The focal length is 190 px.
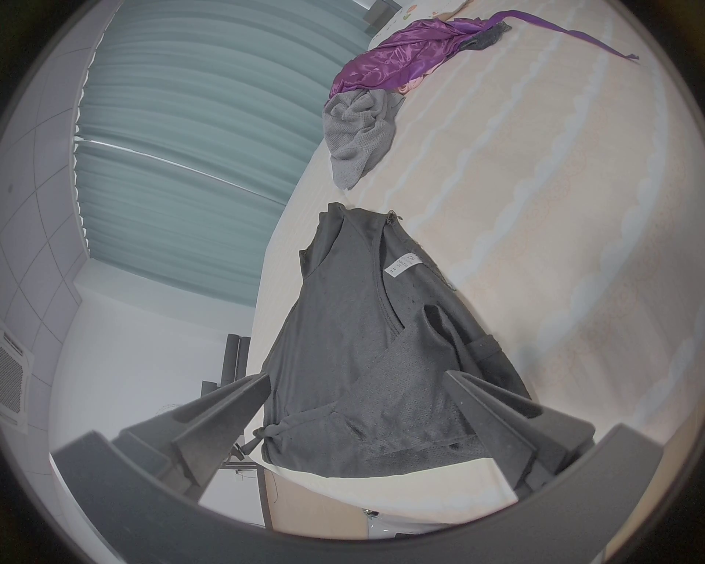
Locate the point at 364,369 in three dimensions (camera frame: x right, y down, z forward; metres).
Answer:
(0.013, 0.093, 0.190)

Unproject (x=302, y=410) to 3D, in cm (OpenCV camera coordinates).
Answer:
(-8.1, 21.1, 27.1)

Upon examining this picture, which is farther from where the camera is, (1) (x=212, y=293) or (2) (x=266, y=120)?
(1) (x=212, y=293)

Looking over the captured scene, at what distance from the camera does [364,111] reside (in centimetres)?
27.8

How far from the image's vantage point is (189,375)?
1595mm

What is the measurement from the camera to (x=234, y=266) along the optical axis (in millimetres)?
2079

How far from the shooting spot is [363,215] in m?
0.250

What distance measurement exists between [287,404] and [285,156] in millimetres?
1650

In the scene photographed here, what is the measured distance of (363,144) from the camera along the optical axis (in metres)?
0.274

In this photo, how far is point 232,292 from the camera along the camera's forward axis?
237.5 centimetres

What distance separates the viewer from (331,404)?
21.5cm

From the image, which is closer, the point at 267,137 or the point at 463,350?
the point at 463,350

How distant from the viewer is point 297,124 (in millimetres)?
1162

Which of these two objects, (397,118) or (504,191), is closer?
(504,191)

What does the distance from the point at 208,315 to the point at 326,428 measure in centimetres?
264.8

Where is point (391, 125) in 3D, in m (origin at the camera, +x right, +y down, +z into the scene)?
(0.071, -0.282, 0.282)

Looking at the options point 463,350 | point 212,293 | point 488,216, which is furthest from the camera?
point 212,293

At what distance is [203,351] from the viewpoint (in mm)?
1843

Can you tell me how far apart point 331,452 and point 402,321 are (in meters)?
0.192

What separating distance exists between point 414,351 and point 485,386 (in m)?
0.076

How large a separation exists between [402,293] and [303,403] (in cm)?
24.7

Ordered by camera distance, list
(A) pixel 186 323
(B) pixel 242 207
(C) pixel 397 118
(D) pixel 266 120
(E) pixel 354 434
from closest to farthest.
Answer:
1. (E) pixel 354 434
2. (C) pixel 397 118
3. (D) pixel 266 120
4. (B) pixel 242 207
5. (A) pixel 186 323

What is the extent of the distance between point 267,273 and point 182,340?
5.979 feet
